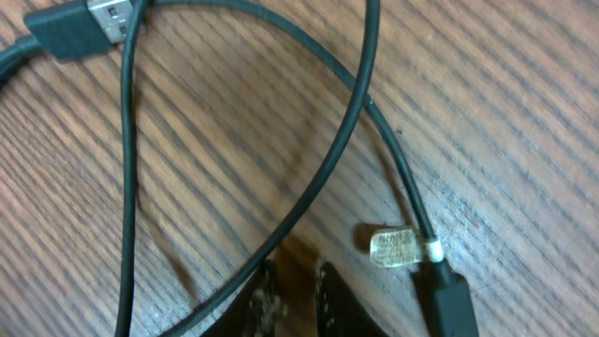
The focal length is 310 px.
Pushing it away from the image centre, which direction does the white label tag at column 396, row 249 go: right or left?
right
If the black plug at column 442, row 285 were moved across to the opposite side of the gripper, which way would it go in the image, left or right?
left
